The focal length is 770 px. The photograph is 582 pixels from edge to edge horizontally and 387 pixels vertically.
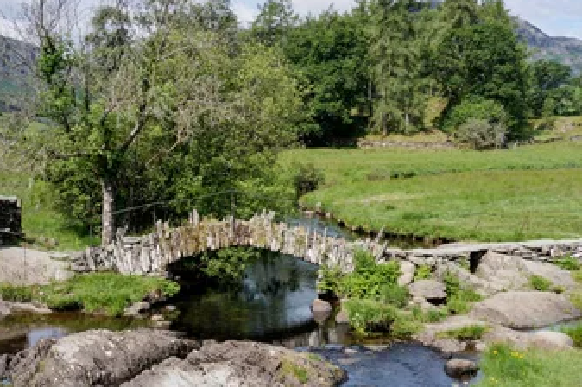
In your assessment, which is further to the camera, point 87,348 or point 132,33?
point 132,33

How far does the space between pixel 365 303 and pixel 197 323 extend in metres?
7.14

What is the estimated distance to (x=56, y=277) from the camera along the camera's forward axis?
3504 cm

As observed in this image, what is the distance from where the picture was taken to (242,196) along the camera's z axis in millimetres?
40884

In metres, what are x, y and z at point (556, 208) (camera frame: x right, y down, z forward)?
(19.76, 1.10, 57.24)

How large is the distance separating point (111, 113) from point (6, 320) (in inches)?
446

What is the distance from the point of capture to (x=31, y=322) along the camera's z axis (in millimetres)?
31591

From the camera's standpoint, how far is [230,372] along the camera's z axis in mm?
24077

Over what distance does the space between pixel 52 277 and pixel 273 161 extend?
15864 millimetres

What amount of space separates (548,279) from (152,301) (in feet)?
61.0

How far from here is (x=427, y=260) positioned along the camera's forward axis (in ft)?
118

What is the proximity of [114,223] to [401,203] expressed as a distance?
2910 cm

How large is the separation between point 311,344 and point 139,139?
51.5 ft

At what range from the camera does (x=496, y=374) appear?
2138cm

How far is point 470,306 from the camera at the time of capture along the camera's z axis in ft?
107

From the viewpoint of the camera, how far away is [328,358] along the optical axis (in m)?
27.6

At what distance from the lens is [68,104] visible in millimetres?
36873

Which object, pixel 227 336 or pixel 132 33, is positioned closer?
pixel 227 336

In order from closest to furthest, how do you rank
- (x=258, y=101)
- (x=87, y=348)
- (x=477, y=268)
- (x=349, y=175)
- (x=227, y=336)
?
(x=87, y=348), (x=227, y=336), (x=477, y=268), (x=258, y=101), (x=349, y=175)

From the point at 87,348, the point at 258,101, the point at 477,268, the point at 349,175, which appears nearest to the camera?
the point at 87,348

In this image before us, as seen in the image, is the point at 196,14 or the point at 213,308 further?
the point at 196,14

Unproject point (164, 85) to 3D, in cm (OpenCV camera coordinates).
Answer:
(-617, -527, 3778)

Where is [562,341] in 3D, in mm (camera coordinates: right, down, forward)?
(9463, 5157, 26709)
